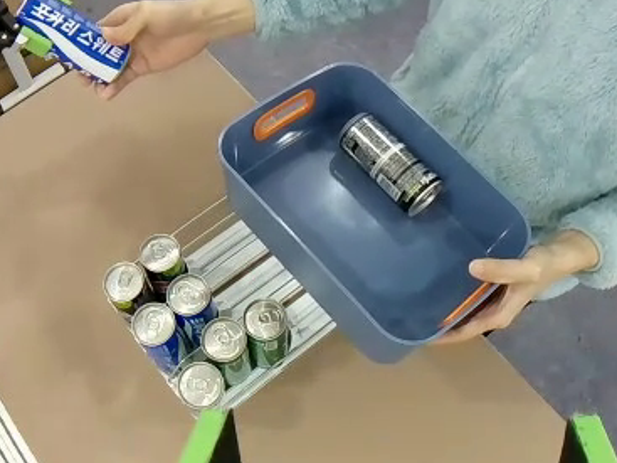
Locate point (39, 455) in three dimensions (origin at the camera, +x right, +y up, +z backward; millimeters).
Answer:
(-374, -295, -729)

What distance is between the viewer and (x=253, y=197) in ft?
1.829

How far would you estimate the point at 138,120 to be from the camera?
0.977 m

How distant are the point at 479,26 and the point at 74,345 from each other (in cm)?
67.4

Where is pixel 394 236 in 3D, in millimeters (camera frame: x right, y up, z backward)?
(90, -5, -631)

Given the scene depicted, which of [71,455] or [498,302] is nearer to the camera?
[498,302]

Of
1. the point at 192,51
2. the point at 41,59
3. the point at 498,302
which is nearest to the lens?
the point at 498,302

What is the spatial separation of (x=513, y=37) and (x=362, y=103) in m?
0.186

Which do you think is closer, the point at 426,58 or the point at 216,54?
the point at 426,58

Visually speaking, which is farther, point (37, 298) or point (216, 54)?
point (216, 54)

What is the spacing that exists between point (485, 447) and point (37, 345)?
25.15 inches

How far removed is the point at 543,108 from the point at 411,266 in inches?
9.15

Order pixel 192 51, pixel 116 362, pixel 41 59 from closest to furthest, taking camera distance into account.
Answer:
pixel 192 51, pixel 116 362, pixel 41 59

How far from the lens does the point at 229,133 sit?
23.62 inches

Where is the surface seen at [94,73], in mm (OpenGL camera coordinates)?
(-223, 162, -585)

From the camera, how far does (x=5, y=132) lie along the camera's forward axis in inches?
37.98

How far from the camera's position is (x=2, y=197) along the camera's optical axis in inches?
35.69

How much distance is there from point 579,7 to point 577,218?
0.233m

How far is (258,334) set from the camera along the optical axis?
67.2 cm

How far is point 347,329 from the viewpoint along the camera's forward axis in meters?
0.571

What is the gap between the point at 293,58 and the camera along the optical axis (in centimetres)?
222.2

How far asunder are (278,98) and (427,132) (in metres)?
0.158

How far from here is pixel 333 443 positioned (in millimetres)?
749
